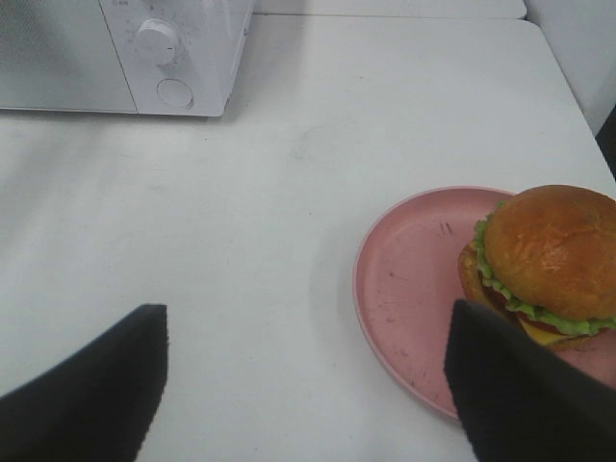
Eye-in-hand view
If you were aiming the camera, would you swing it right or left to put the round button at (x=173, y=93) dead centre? Left
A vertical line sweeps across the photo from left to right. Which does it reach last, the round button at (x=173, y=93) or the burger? The burger
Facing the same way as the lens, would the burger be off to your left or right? Right
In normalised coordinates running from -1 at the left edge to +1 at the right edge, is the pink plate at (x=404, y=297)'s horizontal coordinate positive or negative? Positive
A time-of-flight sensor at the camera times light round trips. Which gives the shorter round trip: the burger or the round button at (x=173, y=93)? The burger
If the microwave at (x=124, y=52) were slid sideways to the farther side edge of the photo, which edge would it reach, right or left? Right
